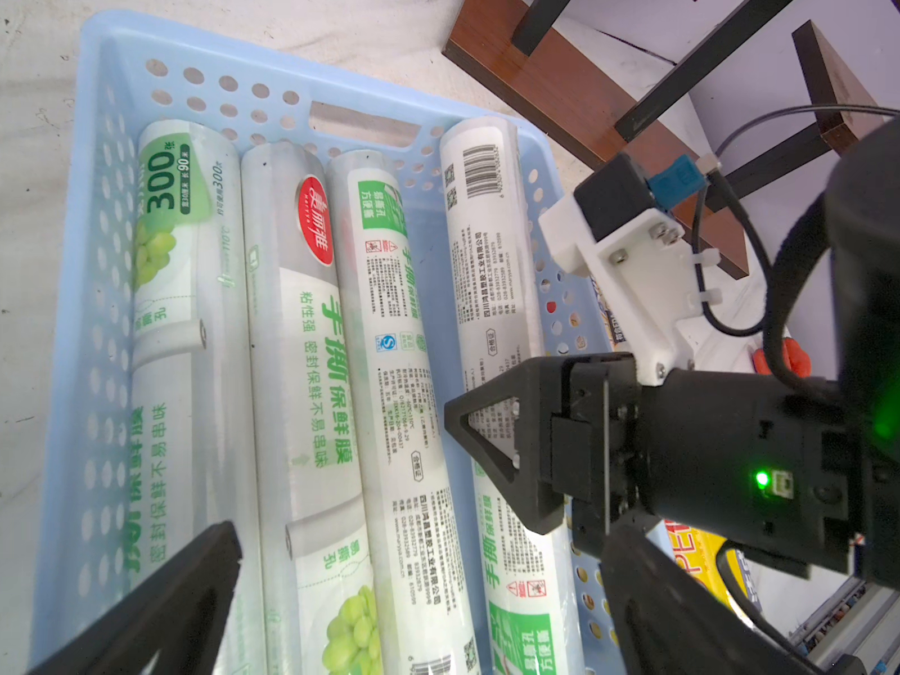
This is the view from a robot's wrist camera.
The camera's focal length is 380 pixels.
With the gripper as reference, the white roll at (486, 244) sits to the right.
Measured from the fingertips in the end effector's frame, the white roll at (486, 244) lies 3.3 centimetres right, 3.4 centimetres up and 14.5 centimetres forward.
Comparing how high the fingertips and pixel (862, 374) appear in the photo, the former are lower.
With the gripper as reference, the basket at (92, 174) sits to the left.
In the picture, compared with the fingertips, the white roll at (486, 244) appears higher.
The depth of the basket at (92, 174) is 14.0 centimetres.
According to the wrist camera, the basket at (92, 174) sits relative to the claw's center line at 7.4 centimetres up.
